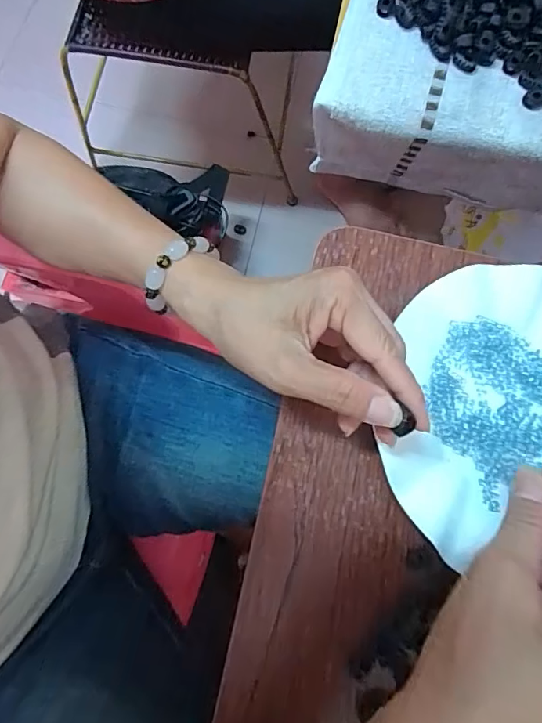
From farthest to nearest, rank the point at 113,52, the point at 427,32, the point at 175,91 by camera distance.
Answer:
the point at 175,91 → the point at 113,52 → the point at 427,32

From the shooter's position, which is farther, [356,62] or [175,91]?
[175,91]

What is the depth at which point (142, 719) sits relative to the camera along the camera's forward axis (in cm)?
41.9

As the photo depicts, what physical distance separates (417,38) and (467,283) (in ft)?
0.797

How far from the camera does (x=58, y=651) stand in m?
0.426

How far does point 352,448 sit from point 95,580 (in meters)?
0.256

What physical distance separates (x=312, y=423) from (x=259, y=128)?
707mm

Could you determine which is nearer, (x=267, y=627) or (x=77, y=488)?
(x=267, y=627)

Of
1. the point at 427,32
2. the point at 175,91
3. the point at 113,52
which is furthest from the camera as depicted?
the point at 175,91

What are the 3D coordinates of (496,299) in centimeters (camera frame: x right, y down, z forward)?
(15.3, -4.7, 29.9)

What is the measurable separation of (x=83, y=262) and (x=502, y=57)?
1.267ft

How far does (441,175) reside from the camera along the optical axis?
426 millimetres

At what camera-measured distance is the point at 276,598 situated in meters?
0.313

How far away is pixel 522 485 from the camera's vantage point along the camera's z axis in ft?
0.814

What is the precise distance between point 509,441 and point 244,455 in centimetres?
21.7

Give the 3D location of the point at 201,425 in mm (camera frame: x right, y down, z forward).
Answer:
(-56, 43, 432)

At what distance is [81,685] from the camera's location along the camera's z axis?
0.425 m

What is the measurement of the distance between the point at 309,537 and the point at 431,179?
350 millimetres

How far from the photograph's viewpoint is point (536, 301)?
29.7cm

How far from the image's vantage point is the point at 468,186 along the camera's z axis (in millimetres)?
439

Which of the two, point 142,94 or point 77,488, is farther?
point 142,94

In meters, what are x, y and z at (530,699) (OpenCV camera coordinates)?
(0.099, 0.118, 0.200)

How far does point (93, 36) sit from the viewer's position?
522 millimetres
